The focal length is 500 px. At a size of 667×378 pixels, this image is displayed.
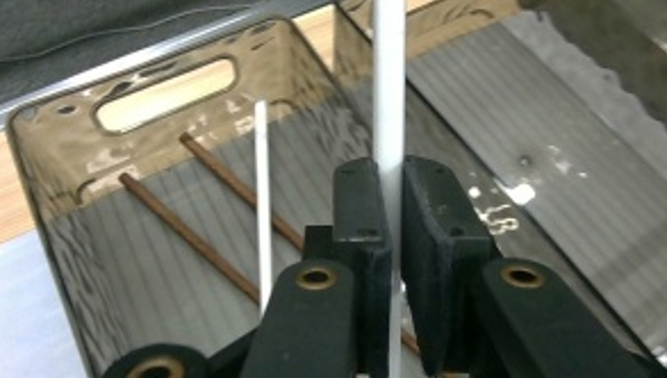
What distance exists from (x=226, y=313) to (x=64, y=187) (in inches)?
4.68

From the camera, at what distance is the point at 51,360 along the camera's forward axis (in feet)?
0.85

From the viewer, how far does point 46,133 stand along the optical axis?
264 mm

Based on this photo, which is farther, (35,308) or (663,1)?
(663,1)

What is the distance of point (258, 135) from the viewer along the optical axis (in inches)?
12.19

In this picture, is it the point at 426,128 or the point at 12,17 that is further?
the point at 12,17

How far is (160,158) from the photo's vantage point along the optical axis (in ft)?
1.03

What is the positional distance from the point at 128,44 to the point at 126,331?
1.15 meters

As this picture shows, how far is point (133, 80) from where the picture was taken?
264 mm

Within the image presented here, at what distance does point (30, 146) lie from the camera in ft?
0.84

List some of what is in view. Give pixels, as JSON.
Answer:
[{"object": "white chopstick", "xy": [390, 28]}]

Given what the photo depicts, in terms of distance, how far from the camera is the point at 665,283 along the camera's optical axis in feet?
0.95

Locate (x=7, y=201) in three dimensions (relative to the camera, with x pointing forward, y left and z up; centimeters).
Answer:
(31.4, 20.3, -0.7)

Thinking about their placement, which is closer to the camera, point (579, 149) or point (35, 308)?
point (35, 308)

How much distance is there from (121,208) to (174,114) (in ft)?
0.21

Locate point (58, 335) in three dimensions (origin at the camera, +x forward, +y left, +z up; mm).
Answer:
(266, 144, -77)

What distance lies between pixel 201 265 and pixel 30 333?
92 mm

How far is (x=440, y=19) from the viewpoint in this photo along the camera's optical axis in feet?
1.19
